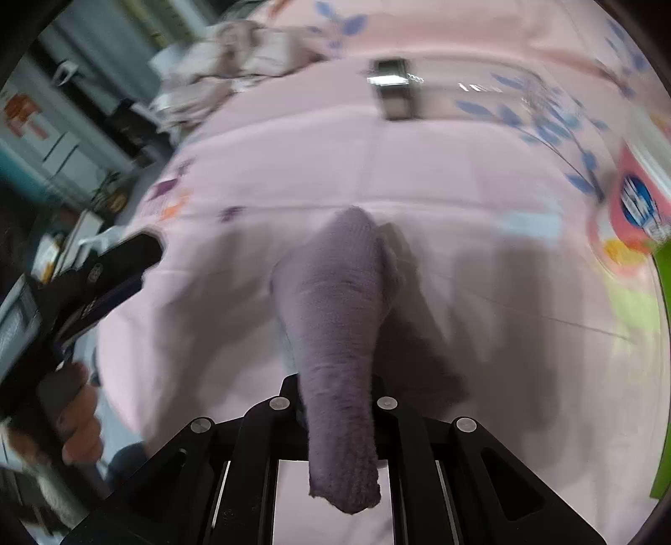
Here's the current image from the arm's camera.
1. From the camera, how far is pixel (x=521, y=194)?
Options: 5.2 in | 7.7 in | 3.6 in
5.2 in
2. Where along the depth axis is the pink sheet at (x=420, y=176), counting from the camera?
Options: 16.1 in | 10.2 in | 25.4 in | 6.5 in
6.5 in
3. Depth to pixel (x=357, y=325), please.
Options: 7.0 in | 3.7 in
3.7 in
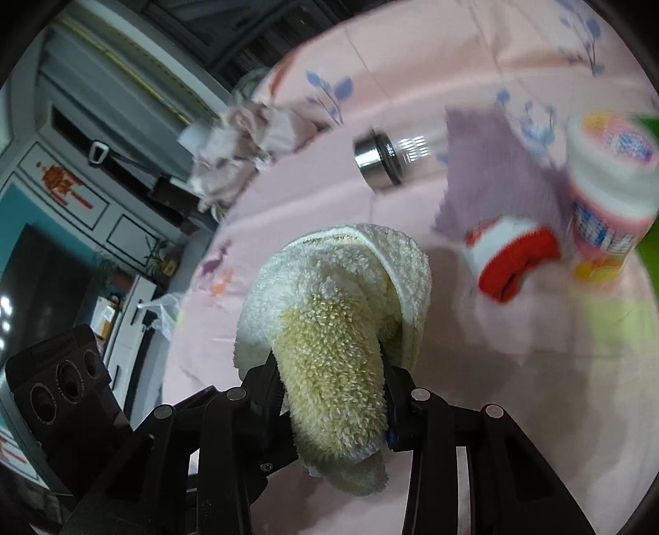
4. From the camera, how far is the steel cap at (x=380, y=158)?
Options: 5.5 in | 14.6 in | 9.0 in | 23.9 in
9.0 in
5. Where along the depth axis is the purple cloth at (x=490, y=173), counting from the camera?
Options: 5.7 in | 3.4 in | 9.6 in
5.7 in
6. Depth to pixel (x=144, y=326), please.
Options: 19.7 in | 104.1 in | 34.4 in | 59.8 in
59.8 in
